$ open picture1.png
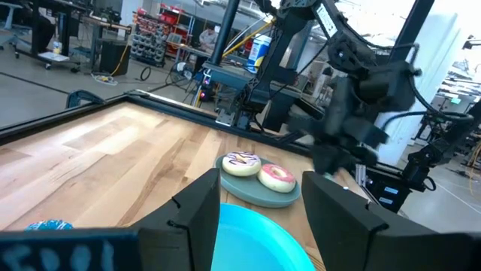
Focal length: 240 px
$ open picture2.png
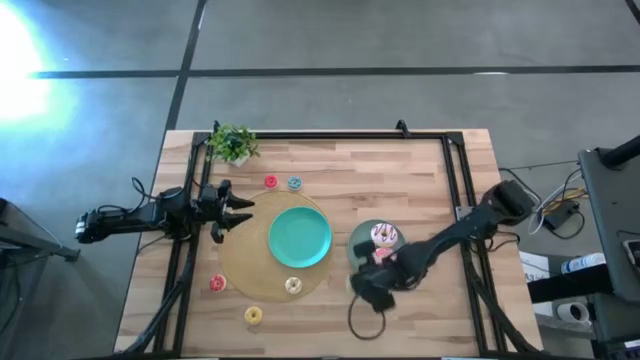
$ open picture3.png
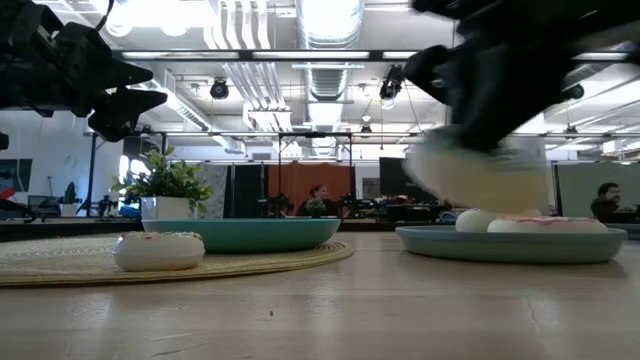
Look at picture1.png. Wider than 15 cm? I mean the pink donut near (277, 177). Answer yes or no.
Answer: no
